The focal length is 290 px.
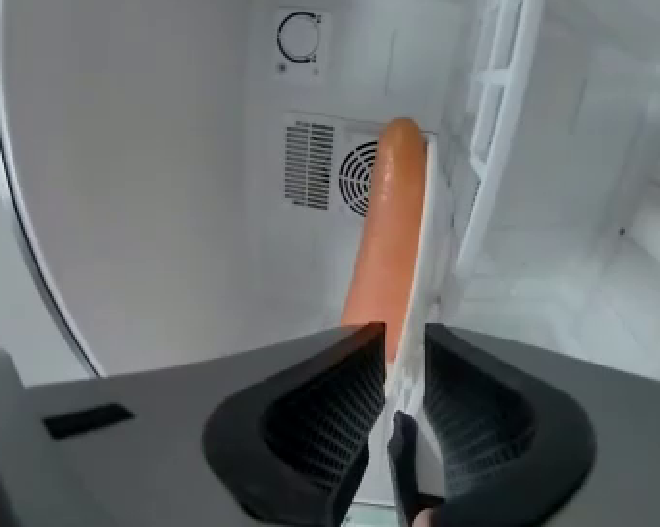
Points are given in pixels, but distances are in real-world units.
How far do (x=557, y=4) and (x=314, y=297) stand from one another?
0.348 m

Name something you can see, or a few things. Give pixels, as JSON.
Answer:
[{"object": "food", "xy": [385, 233]}]

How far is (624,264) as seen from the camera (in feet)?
0.595

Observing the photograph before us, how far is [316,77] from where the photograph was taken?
0.207 meters

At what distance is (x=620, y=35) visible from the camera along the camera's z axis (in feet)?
0.313

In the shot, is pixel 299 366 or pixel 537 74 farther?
pixel 537 74

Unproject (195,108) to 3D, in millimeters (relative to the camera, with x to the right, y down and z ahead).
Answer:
(-95, -97, 176)

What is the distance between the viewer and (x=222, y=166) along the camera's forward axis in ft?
0.748

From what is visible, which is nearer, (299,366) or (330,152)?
(299,366)

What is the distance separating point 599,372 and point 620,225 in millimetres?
237

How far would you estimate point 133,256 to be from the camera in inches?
6.60

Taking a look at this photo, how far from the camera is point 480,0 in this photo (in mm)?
98

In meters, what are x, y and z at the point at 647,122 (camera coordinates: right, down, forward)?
(0.268, -0.106, 0.134)

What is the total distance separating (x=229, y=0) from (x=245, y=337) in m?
0.294

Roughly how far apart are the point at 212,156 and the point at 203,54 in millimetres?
74

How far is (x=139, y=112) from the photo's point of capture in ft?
0.444

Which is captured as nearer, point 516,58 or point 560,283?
point 516,58

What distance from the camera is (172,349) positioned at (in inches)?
8.63
